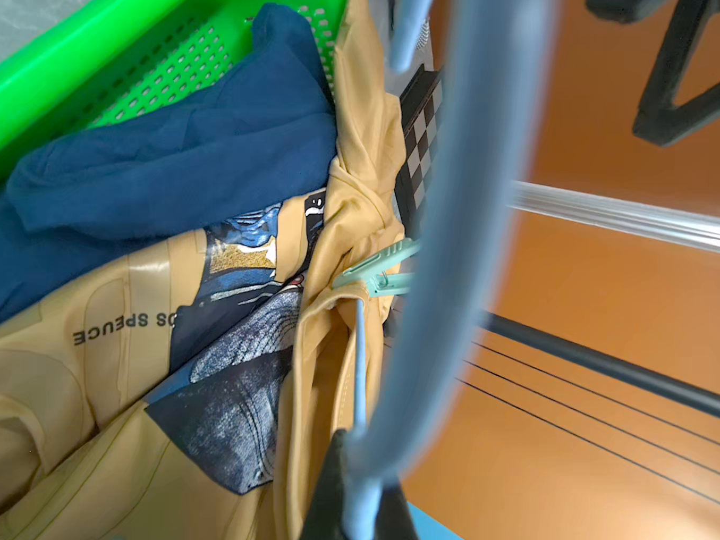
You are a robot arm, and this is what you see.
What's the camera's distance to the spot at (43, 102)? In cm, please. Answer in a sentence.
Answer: From the lens, the spot at (43, 102) is about 12.3 cm away.
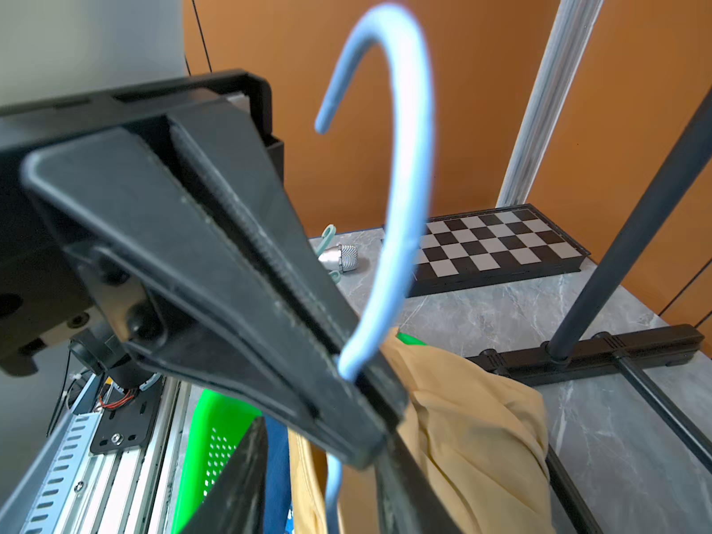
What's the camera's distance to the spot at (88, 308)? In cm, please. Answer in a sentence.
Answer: From the lens, the spot at (88, 308) is about 8.3 cm away.
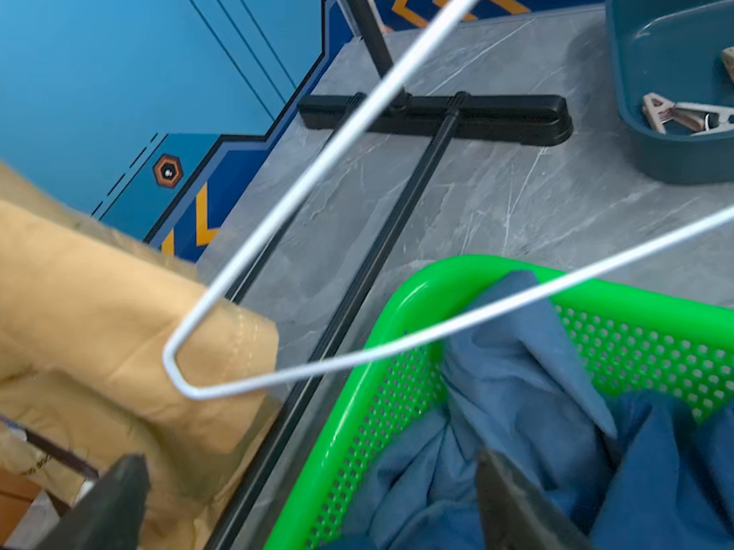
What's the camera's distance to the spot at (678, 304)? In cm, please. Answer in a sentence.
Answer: From the lens, the spot at (678, 304) is about 27.5 cm away.
